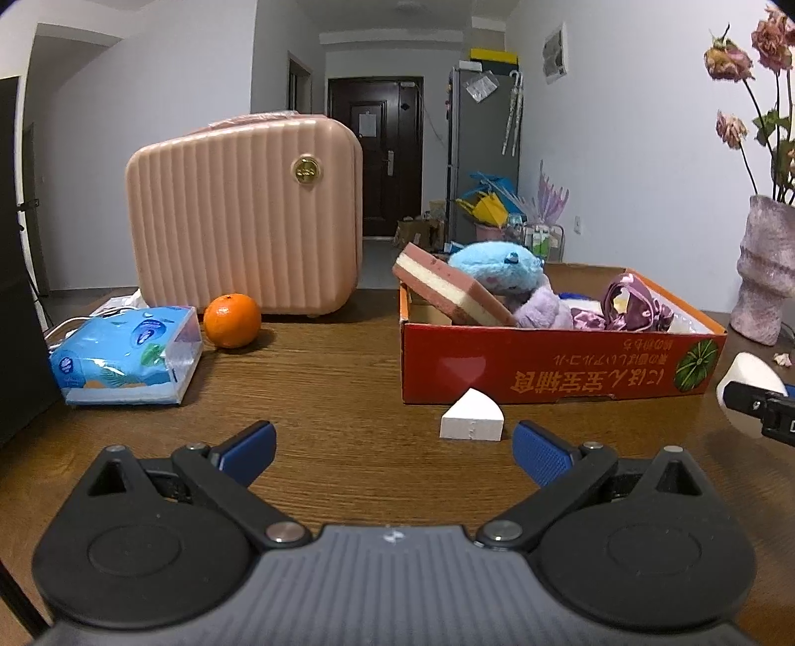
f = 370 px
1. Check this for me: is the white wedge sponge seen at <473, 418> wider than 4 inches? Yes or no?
No
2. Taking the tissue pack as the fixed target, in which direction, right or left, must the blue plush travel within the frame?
left
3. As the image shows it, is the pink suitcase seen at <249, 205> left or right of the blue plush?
left
